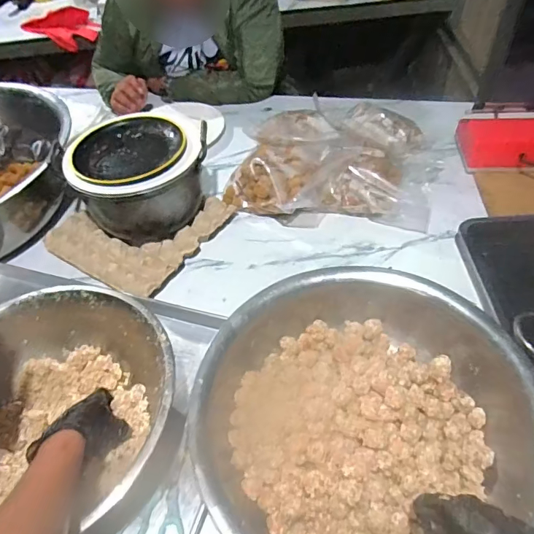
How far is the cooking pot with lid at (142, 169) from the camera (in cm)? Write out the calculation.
Edges: (62, 174), (201, 174)
True size ≈ 27.1 cm
Size in the image = 201 - 62 = 139 px
Focal length ≈ 430 px
Distance from the camera = focal length * true size / size in the image = 430 * 27.1 / 139 = 83.8 cm
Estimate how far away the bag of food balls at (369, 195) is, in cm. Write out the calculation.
Edges: (323, 189), (429, 212)
True size ≈ 22.3 cm
Size in the image = sqrt((429 - 323)^2 + (212 - 189)^2) = 108 px
Distance from the camera = focal length * true size / size in the image = 430 * 22.3 / 108 = 88.8 cm
